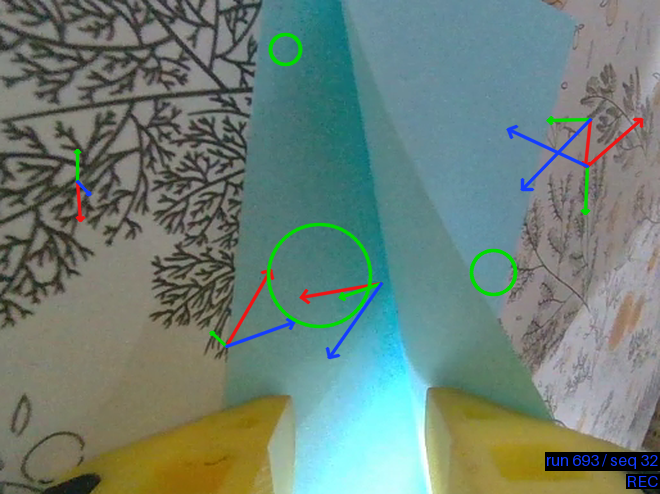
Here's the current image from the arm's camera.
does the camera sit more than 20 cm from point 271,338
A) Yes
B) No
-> B
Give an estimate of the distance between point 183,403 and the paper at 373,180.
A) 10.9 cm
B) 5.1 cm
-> B
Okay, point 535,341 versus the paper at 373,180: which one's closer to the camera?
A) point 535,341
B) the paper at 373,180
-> B
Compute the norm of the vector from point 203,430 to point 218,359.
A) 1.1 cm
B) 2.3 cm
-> A
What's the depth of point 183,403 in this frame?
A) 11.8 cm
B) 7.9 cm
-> B
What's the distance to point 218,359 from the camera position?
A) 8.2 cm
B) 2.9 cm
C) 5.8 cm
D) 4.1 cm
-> A
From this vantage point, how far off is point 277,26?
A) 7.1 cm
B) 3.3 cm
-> A
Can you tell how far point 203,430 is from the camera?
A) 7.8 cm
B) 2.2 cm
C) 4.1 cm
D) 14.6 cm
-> A
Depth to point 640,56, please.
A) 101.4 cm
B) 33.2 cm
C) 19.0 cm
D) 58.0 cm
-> C
